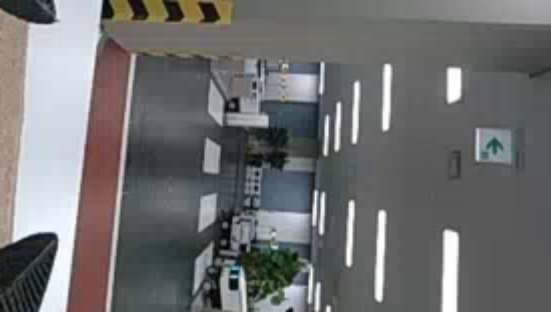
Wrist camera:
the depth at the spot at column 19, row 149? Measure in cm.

approximately 39.9 cm

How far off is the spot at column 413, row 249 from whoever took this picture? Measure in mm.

approximately 5177 mm

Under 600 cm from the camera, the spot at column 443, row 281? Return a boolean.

true

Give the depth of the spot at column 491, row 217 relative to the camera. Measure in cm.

approximately 344.1 cm

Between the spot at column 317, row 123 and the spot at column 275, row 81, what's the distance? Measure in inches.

approximately 62.5 in

